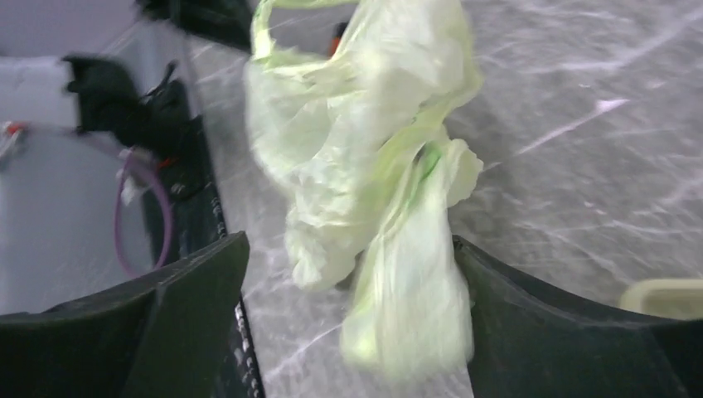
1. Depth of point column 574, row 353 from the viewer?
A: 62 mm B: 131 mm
A
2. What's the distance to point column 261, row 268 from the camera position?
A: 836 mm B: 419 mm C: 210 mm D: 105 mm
B
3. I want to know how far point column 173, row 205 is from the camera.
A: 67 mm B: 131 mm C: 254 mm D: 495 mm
D
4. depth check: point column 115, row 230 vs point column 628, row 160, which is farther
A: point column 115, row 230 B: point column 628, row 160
A
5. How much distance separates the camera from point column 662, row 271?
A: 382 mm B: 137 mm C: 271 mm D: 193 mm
C
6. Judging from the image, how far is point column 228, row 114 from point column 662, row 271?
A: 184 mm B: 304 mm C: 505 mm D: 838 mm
C
